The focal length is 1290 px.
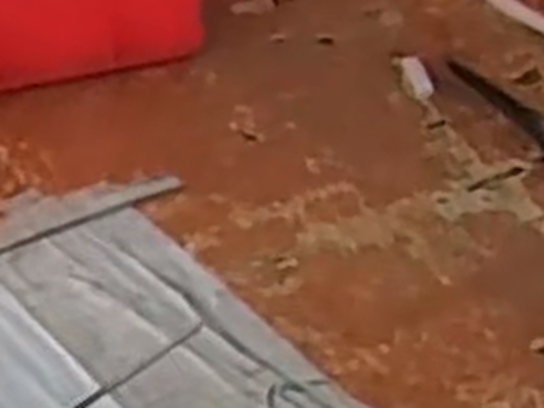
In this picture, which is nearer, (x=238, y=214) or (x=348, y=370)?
(x=348, y=370)

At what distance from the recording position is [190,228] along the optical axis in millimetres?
653

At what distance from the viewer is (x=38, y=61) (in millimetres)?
735

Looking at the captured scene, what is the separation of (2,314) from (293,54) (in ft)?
0.82

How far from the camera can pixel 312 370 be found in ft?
1.88

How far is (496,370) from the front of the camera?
580 millimetres

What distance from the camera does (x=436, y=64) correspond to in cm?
75.4

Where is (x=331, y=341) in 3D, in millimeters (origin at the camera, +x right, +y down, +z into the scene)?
(27, 62, 591)

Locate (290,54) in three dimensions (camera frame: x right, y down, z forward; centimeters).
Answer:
(1.1, -8.9, 76.4)

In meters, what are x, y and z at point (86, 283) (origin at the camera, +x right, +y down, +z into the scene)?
(-0.087, 0.037, 0.620)

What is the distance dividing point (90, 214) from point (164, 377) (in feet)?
0.40

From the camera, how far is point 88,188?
67.6 centimetres

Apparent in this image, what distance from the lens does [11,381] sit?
22.65 inches

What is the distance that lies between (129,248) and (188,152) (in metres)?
0.09

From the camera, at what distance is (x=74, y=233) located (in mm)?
646

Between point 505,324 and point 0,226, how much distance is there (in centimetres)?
25.2

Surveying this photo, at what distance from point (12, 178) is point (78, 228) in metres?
0.06

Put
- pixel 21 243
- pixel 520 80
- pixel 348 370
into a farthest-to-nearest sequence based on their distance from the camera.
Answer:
pixel 520 80 → pixel 21 243 → pixel 348 370

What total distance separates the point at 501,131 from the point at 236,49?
0.549ft

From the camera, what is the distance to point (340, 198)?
2.194 feet

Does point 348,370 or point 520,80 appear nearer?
point 348,370

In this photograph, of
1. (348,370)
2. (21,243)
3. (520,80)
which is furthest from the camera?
(520,80)
